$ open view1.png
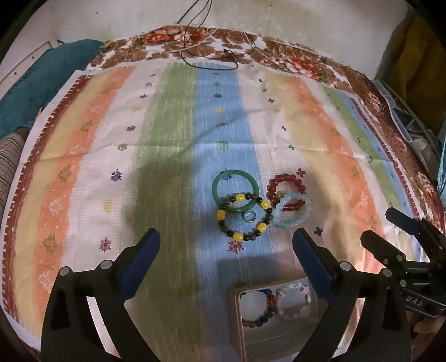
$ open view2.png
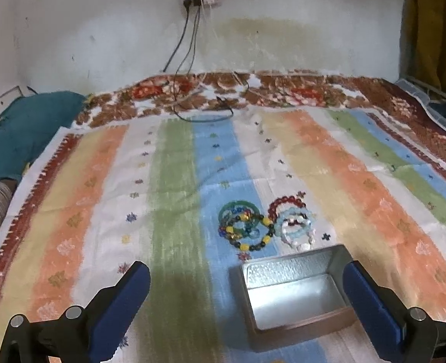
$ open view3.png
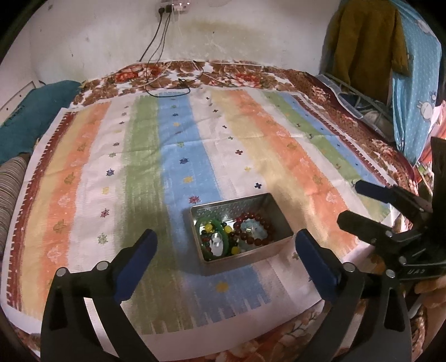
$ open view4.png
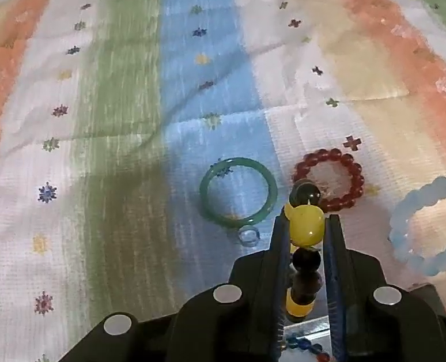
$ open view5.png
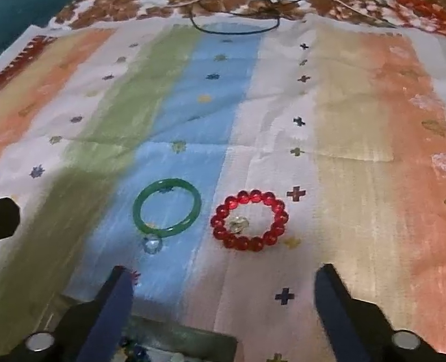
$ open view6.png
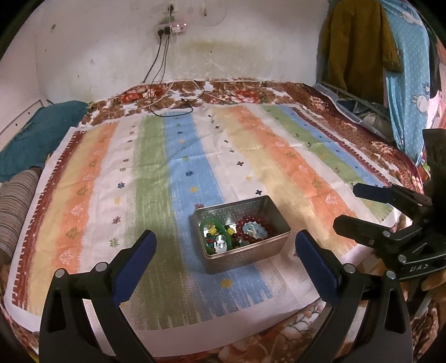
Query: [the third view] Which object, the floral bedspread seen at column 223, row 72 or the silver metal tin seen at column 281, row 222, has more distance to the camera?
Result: the floral bedspread
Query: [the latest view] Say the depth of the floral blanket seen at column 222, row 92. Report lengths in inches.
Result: 36.2 inches
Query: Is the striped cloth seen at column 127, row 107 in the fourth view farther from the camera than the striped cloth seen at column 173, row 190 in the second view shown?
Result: no
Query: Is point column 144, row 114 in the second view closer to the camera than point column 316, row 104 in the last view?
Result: yes
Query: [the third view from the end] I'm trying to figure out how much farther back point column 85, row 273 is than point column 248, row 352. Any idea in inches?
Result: 8.9 inches
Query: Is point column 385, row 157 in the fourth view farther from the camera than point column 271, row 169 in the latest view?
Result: no
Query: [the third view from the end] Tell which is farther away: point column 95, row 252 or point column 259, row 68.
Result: point column 259, row 68
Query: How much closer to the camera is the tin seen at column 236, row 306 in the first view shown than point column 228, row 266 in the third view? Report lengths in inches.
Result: 3.4 inches
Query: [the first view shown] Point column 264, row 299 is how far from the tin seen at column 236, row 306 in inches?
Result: 2.9 inches
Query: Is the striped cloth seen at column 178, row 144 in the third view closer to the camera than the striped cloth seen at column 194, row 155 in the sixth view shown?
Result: yes
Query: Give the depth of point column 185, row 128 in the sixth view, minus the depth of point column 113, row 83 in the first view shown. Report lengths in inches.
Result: 9.8 inches
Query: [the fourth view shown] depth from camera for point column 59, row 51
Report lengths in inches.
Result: 18.2 inches
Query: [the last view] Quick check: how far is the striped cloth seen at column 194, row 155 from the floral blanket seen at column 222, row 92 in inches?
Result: 24.5 inches
